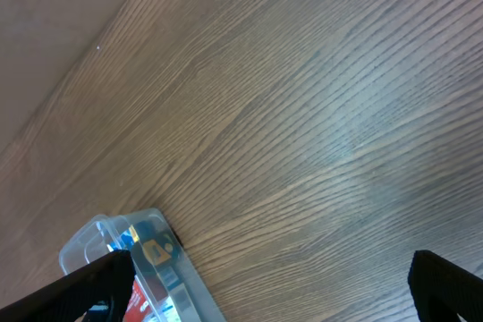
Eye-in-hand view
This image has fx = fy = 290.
The distance from the gripper fingertips to the container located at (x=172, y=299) is what (cm)? Format: JSON
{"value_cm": 36}
